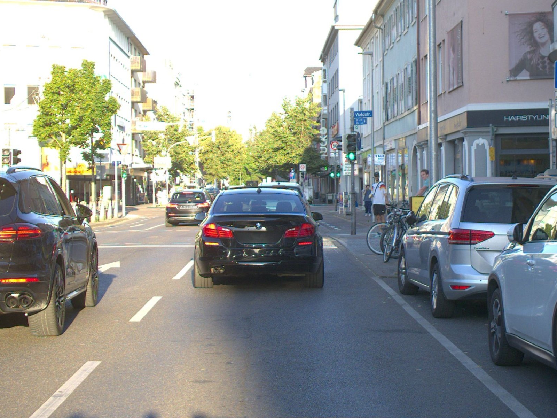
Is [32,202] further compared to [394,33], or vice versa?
[394,33]

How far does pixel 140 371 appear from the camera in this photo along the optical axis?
9818mm

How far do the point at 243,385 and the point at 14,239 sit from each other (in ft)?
9.79

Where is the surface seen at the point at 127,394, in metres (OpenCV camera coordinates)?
(-1.10, 1.35, 8.77)

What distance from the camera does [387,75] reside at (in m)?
69.9

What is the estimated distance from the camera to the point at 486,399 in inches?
338

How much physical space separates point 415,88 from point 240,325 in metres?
44.0

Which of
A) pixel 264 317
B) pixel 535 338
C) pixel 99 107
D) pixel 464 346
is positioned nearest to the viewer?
pixel 535 338

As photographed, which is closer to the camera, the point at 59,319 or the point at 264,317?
the point at 59,319

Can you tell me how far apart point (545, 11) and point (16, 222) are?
95.6ft

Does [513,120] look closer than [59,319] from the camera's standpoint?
No

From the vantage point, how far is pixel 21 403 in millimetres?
8392

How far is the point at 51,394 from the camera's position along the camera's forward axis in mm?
8725

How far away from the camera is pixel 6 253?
35.9 feet

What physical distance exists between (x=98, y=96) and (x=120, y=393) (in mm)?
47955

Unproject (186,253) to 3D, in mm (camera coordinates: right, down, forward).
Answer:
(-2048, 971, 26560)

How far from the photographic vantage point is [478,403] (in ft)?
27.8

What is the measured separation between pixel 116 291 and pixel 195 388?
812cm

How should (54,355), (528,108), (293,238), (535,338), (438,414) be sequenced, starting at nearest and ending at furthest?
(438,414), (535,338), (54,355), (293,238), (528,108)

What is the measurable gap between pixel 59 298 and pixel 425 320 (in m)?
4.34

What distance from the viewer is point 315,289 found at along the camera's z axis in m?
17.1

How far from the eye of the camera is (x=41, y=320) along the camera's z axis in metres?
11.5

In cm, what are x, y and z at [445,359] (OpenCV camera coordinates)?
(148, 132, 1054)
